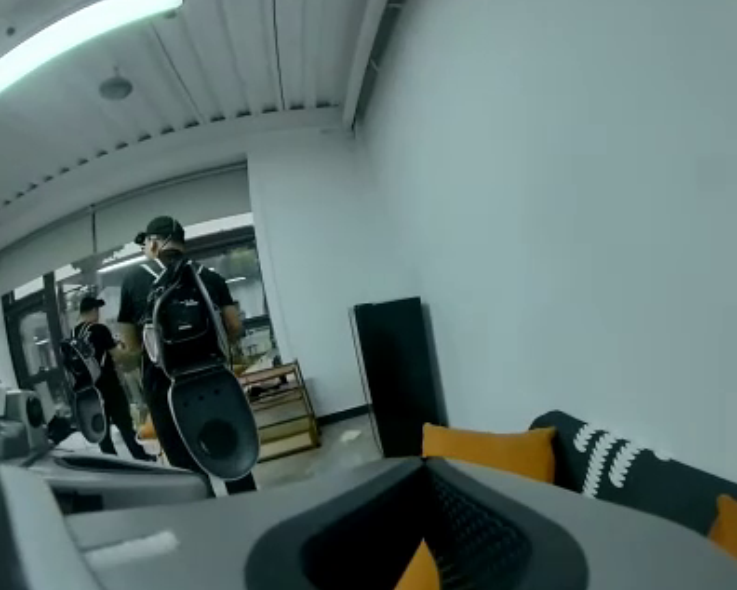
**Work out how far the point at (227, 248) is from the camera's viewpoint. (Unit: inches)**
That's 108.7 in.

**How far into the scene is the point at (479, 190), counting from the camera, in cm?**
That's 95.2 cm.

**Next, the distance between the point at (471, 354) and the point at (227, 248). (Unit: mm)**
Roughly 2542 mm in a straight line.

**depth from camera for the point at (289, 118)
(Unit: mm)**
Looks like 2487 mm.

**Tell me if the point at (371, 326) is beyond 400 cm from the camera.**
no

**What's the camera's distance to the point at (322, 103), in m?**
It's roughly 2.478 m from the lens.

